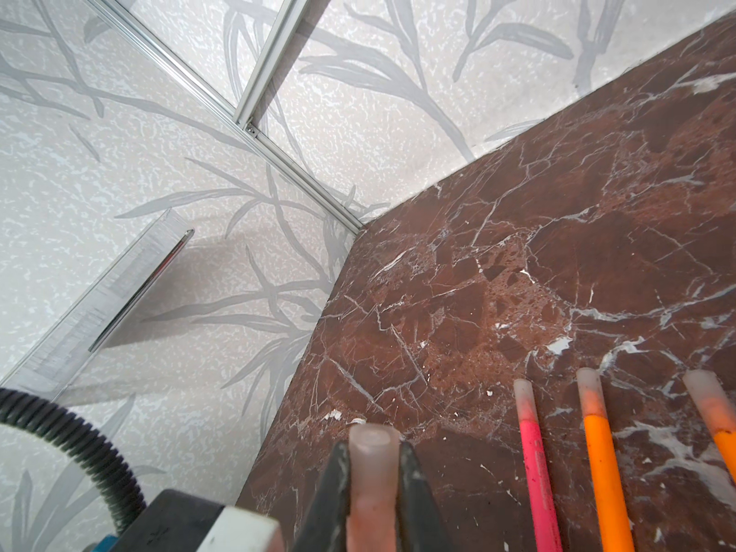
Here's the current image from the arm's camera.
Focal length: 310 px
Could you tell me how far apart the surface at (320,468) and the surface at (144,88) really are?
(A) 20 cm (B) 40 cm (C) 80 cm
(C) 80 cm
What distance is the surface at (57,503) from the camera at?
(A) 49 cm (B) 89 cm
(A) 49 cm
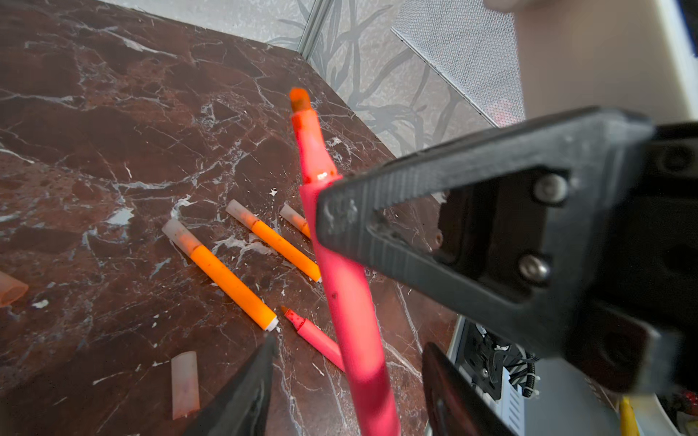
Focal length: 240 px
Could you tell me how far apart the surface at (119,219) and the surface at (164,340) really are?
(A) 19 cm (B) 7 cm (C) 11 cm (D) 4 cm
(C) 11 cm
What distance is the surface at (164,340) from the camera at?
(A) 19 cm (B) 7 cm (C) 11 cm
(A) 19 cm
